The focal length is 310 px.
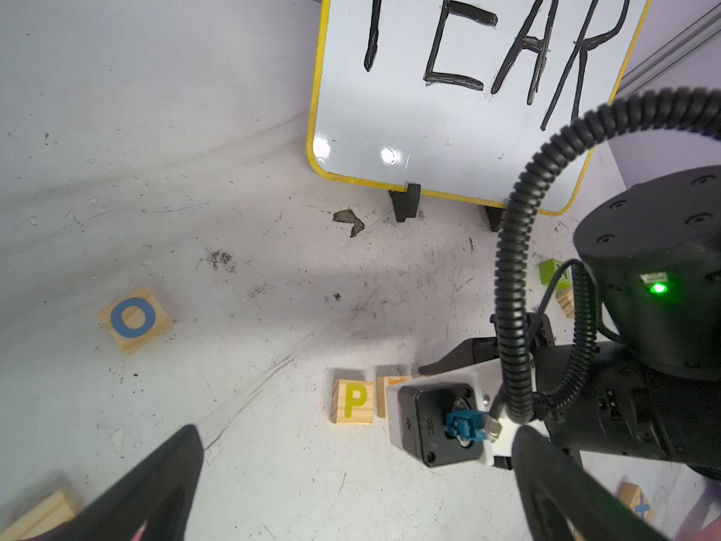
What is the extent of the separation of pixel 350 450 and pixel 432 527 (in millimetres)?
91

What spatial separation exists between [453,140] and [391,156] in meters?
0.070

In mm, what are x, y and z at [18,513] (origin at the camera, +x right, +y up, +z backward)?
(-181, -120, -164)

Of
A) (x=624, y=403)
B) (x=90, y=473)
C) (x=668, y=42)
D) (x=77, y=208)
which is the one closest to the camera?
(x=624, y=403)

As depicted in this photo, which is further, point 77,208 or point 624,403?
point 77,208

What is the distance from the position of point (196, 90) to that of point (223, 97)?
2.2cm

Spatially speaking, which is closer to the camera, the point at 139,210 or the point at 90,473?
the point at 90,473

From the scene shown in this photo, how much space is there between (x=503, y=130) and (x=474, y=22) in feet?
0.328

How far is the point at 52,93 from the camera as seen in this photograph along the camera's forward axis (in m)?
0.228

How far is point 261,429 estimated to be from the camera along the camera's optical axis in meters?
0.221

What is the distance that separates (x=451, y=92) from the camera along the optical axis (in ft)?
0.962

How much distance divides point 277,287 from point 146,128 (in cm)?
15.9

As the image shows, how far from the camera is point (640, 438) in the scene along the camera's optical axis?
150 millimetres

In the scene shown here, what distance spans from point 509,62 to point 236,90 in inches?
10.47

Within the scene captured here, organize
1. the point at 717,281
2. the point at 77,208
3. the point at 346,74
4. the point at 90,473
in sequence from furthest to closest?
1. the point at 346,74
2. the point at 77,208
3. the point at 90,473
4. the point at 717,281

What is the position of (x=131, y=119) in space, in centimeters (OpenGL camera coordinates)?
(-18.2, 11.3, -24.6)

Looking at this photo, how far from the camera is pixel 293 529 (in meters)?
0.211

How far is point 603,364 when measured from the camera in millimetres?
164

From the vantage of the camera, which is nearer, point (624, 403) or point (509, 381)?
point (509, 381)

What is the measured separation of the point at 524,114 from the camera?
32.9cm

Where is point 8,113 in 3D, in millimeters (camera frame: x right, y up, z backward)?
(-244, 102, -213)

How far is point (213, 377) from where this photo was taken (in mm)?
218

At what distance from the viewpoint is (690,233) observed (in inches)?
4.19
